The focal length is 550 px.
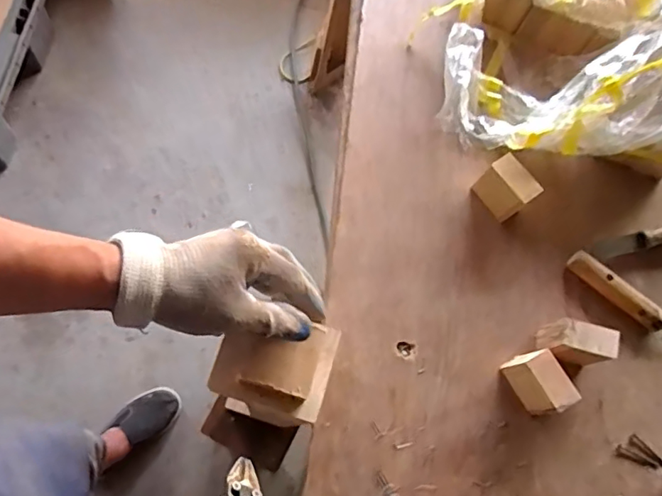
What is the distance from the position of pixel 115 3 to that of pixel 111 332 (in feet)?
3.277

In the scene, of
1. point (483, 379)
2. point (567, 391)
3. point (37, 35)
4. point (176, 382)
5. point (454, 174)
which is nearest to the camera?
point (567, 391)

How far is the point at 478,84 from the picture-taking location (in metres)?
0.729

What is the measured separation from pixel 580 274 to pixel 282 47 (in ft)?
3.919

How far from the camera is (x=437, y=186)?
70.8 centimetres

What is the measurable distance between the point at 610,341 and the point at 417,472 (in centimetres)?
24.6

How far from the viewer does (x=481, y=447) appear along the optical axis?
60.9cm

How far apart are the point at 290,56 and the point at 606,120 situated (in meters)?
1.092

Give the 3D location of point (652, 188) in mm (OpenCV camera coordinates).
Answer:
(399, -73, 740)

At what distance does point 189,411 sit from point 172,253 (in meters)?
0.945

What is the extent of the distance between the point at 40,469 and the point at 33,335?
0.860 metres

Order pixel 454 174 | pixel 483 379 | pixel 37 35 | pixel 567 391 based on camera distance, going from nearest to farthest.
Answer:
pixel 567 391
pixel 483 379
pixel 454 174
pixel 37 35

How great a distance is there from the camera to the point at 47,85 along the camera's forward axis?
1467mm

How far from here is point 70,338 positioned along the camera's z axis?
1289mm

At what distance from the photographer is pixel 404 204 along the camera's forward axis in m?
0.689

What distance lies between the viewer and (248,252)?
1.321 ft

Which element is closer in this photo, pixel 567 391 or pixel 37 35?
pixel 567 391

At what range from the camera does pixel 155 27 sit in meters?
1.604

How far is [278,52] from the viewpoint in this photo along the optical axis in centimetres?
159.4

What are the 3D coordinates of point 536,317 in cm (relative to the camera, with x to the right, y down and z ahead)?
(23.8, 8.4, 66.9)

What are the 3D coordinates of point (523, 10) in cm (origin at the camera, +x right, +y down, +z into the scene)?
(24.7, -31.0, 76.3)

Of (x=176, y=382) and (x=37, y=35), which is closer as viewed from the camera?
(x=176, y=382)

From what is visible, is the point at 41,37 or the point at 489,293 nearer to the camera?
the point at 489,293
